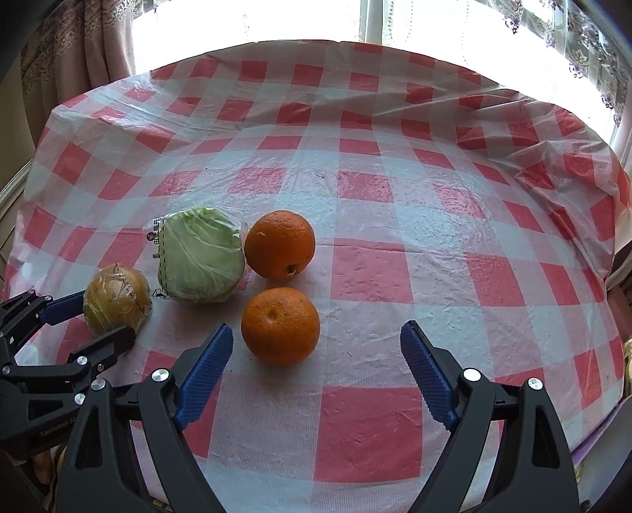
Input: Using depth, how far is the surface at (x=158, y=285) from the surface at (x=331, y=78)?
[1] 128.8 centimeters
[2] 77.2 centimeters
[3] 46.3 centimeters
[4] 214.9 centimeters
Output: [3]
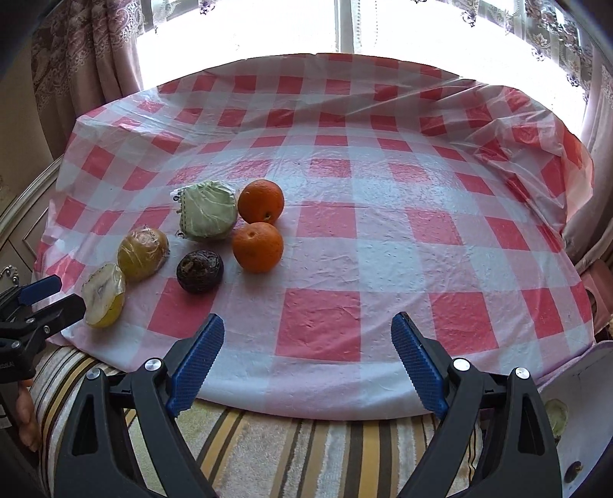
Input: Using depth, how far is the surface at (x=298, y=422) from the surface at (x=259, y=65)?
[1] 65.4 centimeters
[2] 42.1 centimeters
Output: [1]
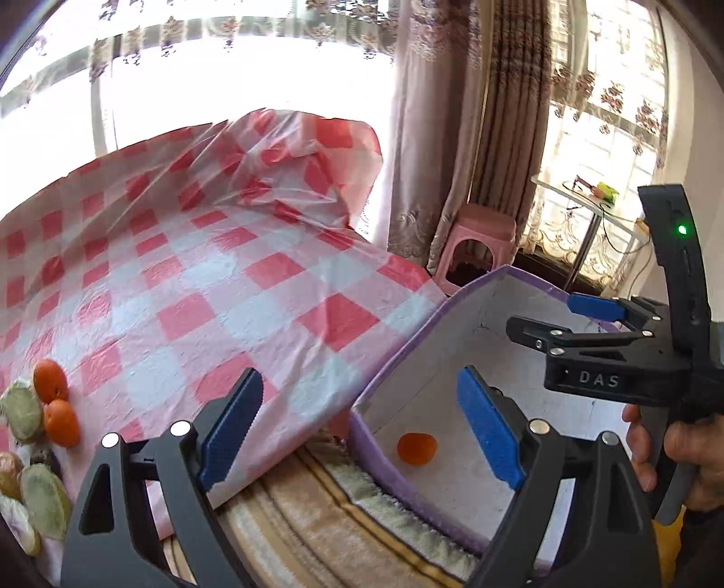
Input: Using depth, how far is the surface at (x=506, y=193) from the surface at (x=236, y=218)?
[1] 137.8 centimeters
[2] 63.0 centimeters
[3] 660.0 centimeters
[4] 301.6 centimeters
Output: [1]
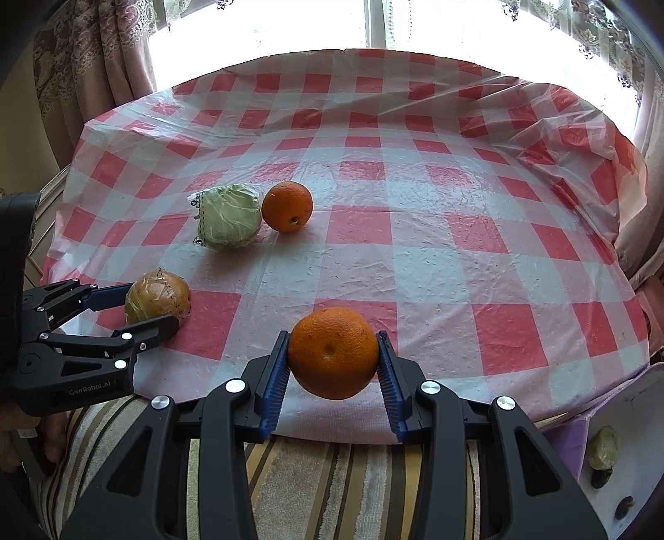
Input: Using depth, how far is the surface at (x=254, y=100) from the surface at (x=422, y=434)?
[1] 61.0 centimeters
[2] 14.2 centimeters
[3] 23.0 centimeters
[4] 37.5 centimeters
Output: [1]
